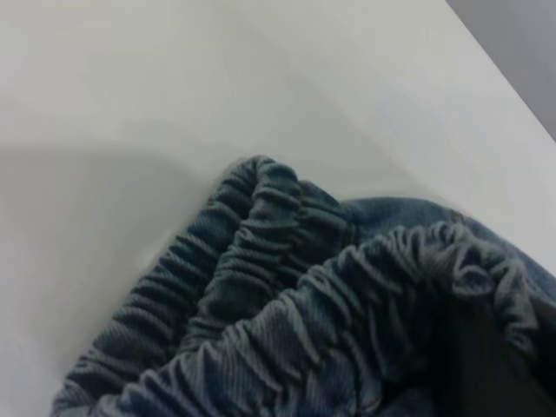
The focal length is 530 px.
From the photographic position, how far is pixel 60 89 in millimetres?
158

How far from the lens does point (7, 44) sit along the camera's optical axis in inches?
6.01

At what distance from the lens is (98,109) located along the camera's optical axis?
162mm

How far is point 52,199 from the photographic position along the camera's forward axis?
151mm

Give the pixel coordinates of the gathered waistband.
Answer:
[287,287]

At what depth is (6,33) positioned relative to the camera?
153 mm

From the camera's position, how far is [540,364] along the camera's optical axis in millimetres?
97

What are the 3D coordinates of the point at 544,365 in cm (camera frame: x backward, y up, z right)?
(-9.6, -2.7, 4.7)

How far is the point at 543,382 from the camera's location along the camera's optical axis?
93 mm

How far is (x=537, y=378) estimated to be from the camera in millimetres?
94

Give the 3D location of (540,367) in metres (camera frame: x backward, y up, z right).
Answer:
(-0.096, -0.027, 0.046)
